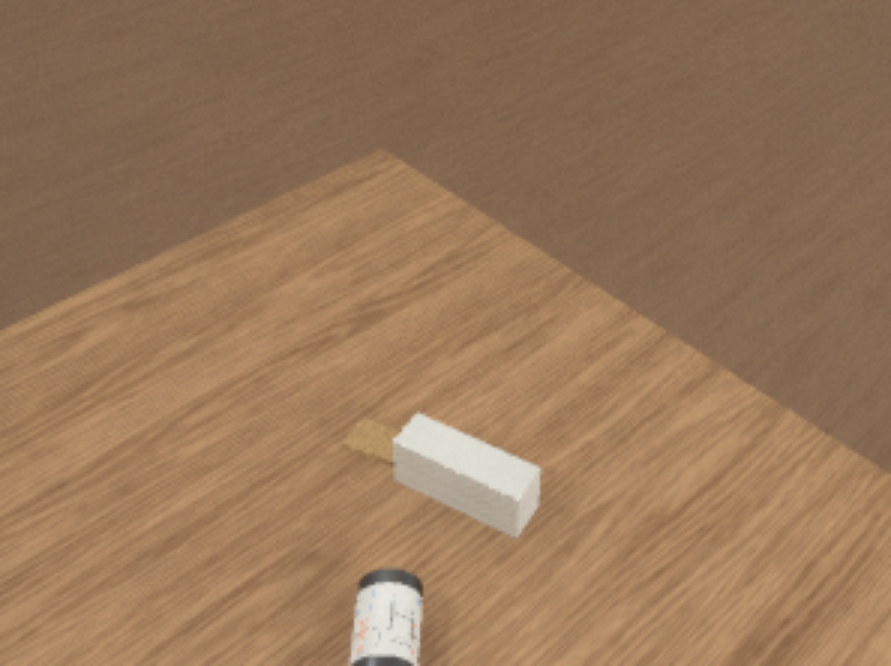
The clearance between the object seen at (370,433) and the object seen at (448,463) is 1.2 centimeters.
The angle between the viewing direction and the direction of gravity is 46°.
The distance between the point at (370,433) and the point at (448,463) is 13.6 centimeters.
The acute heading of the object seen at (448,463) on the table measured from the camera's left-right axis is 32°.
